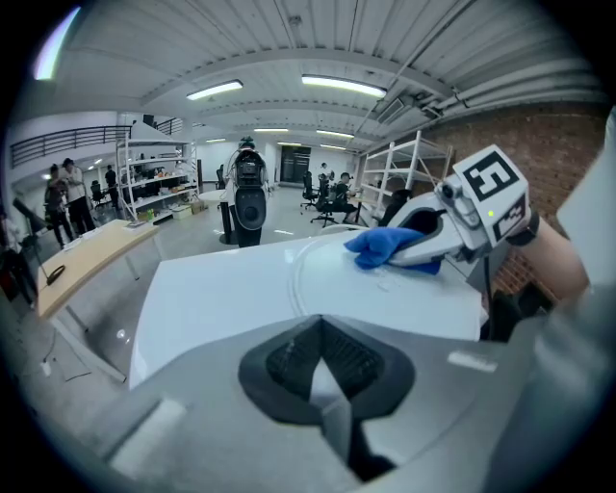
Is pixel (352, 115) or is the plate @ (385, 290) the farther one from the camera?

Pixel (352, 115).

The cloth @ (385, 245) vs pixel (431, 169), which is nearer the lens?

The cloth @ (385, 245).

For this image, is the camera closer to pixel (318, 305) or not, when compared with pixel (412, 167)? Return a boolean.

True

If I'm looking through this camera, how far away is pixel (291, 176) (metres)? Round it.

4.9 m.

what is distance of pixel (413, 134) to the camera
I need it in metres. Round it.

2.4 m.

